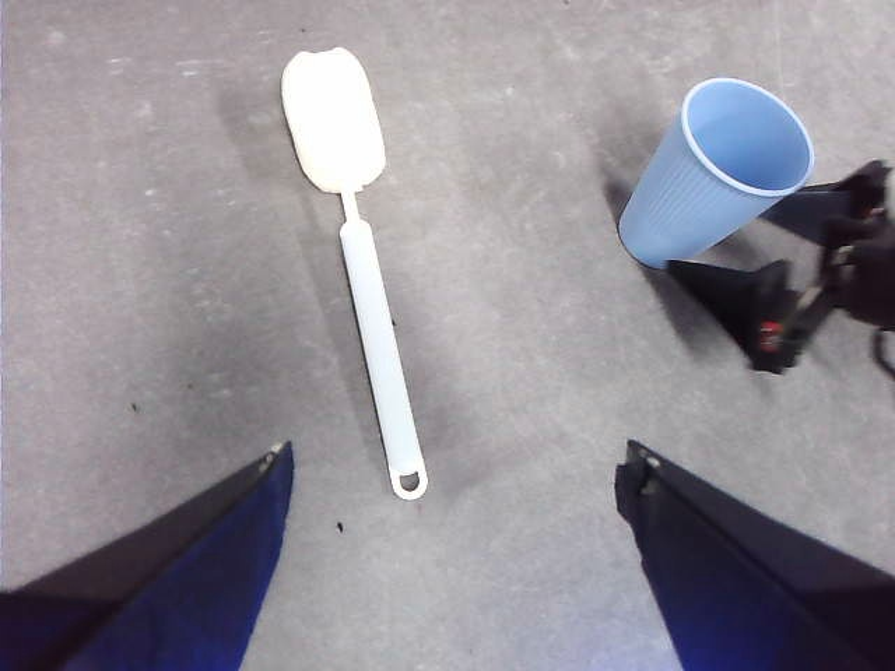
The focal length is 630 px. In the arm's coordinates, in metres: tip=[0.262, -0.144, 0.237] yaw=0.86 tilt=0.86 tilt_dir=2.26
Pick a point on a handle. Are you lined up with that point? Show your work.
Handle: pixel (409, 475)
Spot straight below the gripper: (370, 603)
Gap right in the picture ≈ 0.016 m
Gap up in the picture ≈ 0.064 m
Picture right, in the arm's axes = (cos(yaw), sin(yaw)) = (cos(0.86), sin(0.86)) = (0.652, 0.758)
Picture up, in the arm's axes = (-sin(yaw), cos(yaw)) = (-0.758, 0.652)
Move = gap right * picture right + gap up * picture up = 0.016 * (0.652, 0.758) + 0.064 * (-0.758, 0.652) = (-0.038, 0.054) m
New position = tip + move = (0.262, -0.144) + (-0.038, 0.054) = (0.224, -0.090) m
Length of the move = sqrt((-0.038)^2 + 0.054^2) = 0.066 m
Lined up (within 0.02 m)? 0.066 >= 0.02, so no
